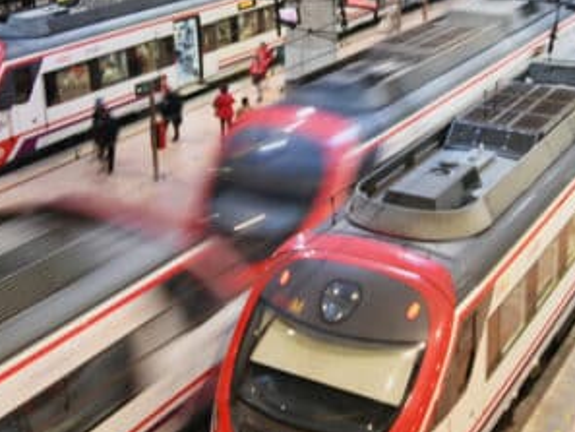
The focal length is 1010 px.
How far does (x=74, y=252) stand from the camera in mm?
10674

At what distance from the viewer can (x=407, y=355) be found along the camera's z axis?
28.4 ft

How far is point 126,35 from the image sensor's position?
22.2 meters

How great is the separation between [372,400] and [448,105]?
9155 mm

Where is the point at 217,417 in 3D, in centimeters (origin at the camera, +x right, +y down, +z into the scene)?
(-62, 181, 907)

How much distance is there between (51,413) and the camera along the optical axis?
922 centimetres

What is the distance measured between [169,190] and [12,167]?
8918mm

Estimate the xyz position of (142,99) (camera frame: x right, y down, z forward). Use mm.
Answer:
(-3415, -2733, 23724)

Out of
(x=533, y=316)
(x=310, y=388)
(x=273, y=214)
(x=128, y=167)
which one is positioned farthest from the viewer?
(x=128, y=167)

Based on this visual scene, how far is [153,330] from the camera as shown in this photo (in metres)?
10.4

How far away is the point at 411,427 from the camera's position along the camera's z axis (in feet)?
27.6

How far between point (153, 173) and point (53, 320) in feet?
36.7

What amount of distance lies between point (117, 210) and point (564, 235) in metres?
5.27

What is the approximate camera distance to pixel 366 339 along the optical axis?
881 centimetres

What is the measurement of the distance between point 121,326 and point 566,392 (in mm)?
5645

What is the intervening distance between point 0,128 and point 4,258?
956 centimetres

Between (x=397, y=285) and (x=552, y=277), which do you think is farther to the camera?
(x=552, y=277)

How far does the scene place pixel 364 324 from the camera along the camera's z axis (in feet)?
29.1

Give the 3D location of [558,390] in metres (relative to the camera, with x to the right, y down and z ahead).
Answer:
(3.32, 2.13, 12.37)

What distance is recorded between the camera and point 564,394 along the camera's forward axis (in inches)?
483

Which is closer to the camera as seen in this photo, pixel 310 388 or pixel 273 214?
pixel 310 388

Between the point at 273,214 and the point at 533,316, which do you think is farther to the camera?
the point at 273,214

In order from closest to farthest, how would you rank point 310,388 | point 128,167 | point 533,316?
point 310,388 < point 533,316 < point 128,167
